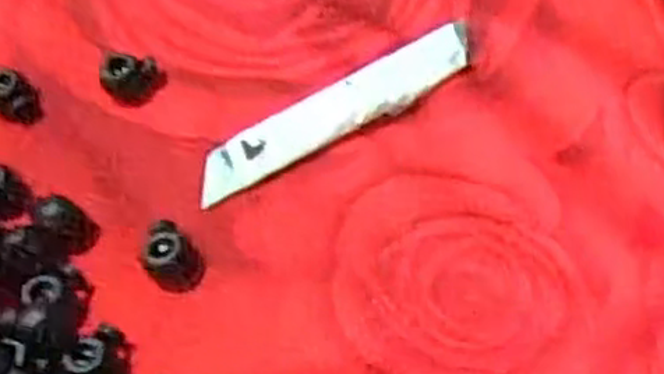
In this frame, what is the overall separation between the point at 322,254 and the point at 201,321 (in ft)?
0.14

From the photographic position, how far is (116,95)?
0.35 meters

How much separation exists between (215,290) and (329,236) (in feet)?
0.13

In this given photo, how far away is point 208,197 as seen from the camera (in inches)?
13.00

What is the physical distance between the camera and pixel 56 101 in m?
0.36

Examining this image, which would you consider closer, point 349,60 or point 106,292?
point 106,292

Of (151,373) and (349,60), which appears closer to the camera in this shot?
(151,373)

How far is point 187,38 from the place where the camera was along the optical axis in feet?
1.21

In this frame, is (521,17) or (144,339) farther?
(521,17)

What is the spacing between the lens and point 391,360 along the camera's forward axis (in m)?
0.29

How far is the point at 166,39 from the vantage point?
1.205ft

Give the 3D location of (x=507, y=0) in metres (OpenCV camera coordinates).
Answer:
(0.063, -0.067, 0.354)

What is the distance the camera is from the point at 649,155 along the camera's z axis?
0.31 meters

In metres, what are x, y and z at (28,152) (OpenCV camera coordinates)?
(-0.101, -0.012, 0.348)

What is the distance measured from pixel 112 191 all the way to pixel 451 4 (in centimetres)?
13.4

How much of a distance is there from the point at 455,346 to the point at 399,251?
0.117ft

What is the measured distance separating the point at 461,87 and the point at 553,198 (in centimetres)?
5.2

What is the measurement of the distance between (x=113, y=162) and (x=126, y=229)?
0.03 meters

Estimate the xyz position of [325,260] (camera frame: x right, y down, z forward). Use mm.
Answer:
(-2, 23, 312)

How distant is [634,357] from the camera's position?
27.9 centimetres

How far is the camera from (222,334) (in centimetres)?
30.4
